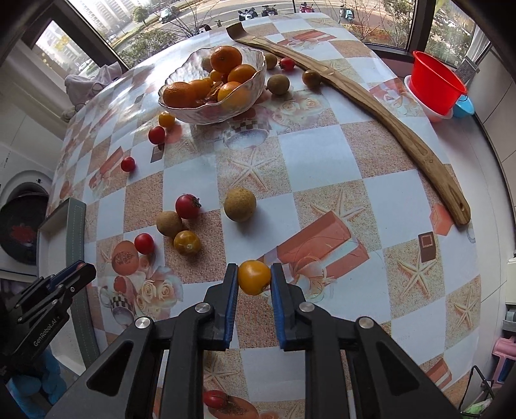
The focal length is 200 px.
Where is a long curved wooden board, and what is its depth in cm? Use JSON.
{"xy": [387, 113], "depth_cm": 15.0}
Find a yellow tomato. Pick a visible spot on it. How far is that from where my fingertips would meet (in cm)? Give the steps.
Where the fingertips would meet: pixel (254, 274), depth: about 12.9 cm
Yellow tomato: pixel (254, 277), depth: about 10.7 cm
Ahead = object depth - fingertip depth = 10.7 - 12.9 = -2.2 cm
Right of the fingertips: about 0.0 cm
Down from the fingertips: about -0.5 cm
Straight-line distance = sqrt(ahead^2 + right^2 + down^2) = sqrt((-2.2)^2 + 0.0^2 + (-0.5)^2) = 2.3 cm
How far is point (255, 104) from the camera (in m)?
0.200
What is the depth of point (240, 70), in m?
0.175
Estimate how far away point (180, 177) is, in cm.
19.9
